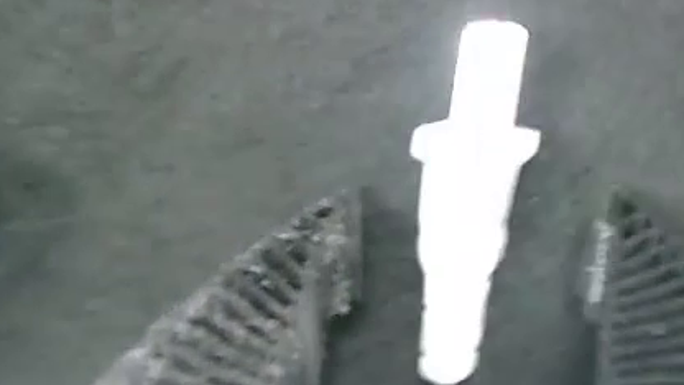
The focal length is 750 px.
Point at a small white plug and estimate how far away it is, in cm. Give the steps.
Pixel: (469, 188)
Opposite edges: (419, 337), (509, 22)
Size in the image = √((509 − 419)² + (337 − 22)²) = 328 px
Actual size ≈ 5.3 cm
Distance from the camera = focal length × actual size ÷ size in the image = 750 × 5.3 ÷ 328 = 12.1 cm
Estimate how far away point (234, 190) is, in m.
0.120
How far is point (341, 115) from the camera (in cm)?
12.1
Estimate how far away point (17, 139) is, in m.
0.117
